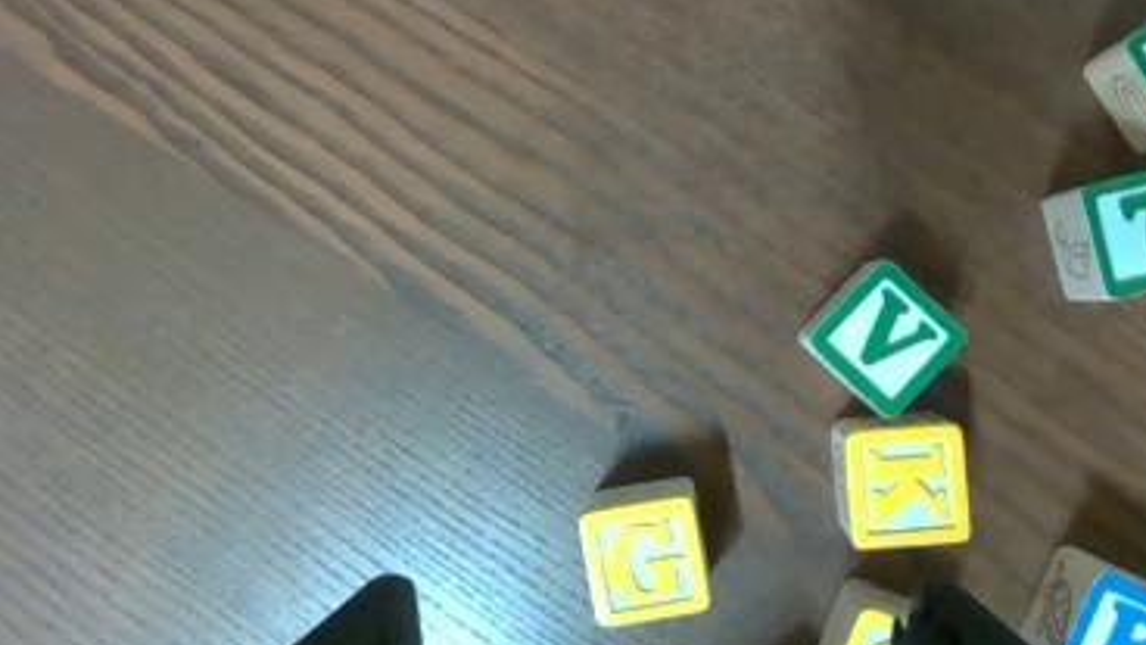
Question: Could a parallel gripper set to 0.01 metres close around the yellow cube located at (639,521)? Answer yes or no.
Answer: no

